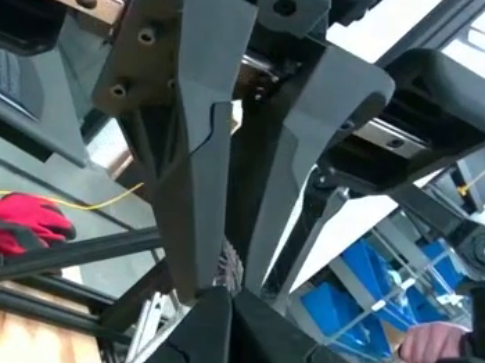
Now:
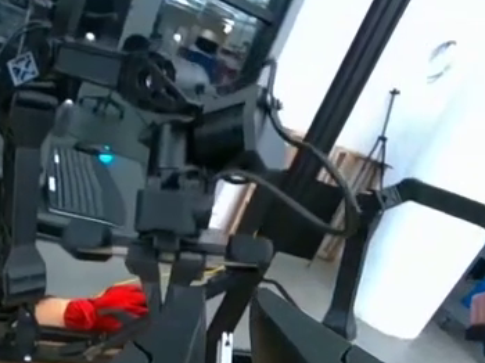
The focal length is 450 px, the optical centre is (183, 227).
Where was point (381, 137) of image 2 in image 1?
hidden
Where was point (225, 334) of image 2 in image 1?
[157, 295]
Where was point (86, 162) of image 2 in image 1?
hidden
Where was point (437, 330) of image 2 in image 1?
hidden
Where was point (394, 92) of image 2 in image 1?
hidden
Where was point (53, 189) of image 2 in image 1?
out of view
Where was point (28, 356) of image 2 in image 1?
out of view
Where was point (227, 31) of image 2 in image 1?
out of view
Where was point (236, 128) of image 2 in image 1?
moved
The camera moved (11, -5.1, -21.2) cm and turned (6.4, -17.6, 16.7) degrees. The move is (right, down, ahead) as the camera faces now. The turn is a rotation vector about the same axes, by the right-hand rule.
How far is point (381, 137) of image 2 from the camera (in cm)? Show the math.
In image 1: hidden, so can't triangulate
Estimated depth ≈ 345.8 cm
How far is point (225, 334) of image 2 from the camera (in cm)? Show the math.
In image 1: (157, 295)
Lens distortion: small
With the camera's turn undone = (157, 295) rotated by (-6.4, 17.6, -16.7) degrees = (327, 335)
Parallax in x = 327 − 225 = 102 px
Pixels from centre = 327 − 183 = 144 px
Depth = (focal length × move right − pixels from centre × move ahead) / parallax = (450 × 11 − 144 × (-21.2)) / 102 = (4950 − (-3052.8)) / 102 = 8002.8 / 102 = 78.5 cm
